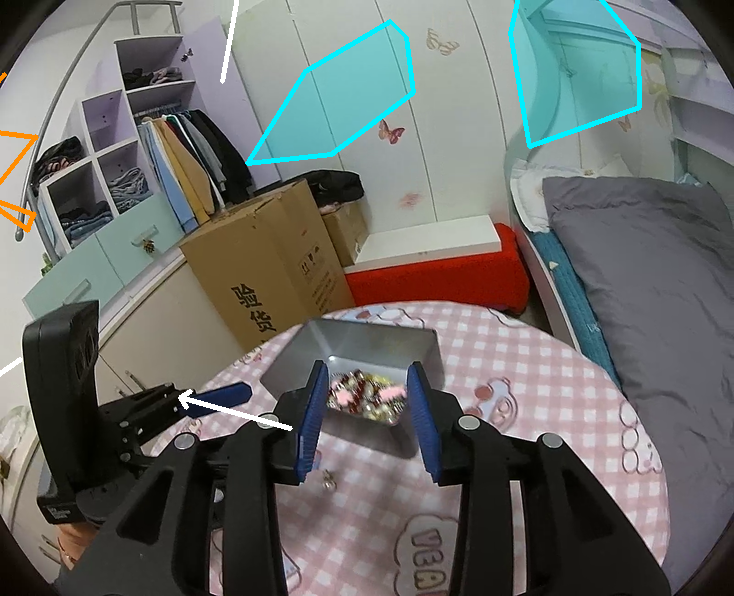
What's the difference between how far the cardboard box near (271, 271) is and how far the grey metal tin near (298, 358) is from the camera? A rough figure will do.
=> 550 millimetres
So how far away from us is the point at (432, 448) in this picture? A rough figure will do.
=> 74 millimetres
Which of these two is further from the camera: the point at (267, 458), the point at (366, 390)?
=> the point at (366, 390)
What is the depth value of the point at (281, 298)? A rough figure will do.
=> 899 millimetres
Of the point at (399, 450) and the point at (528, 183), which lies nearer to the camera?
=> the point at (399, 450)
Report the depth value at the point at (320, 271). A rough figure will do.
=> 999 millimetres
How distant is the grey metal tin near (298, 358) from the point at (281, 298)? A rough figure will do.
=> 649 millimetres
